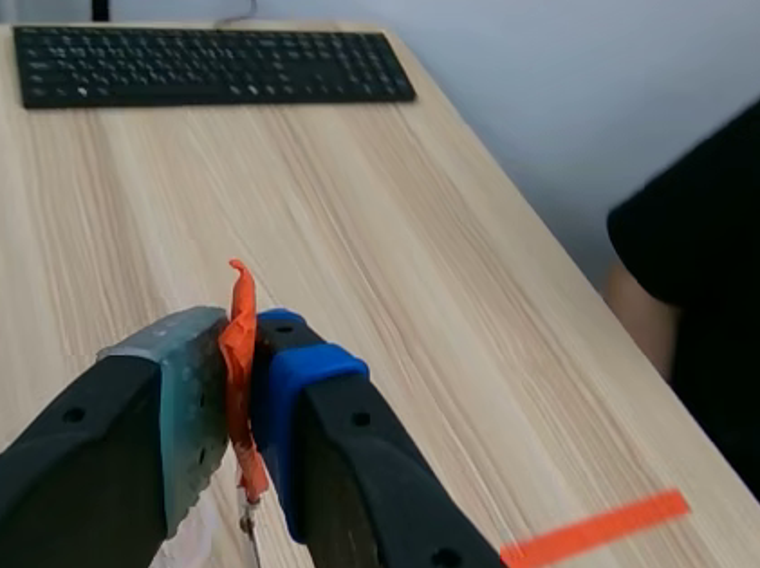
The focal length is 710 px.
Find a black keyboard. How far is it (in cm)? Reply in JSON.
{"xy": [71, 65], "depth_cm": 67.4}
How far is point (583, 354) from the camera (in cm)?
60.2
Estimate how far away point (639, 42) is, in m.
0.756
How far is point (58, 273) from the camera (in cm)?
54.0
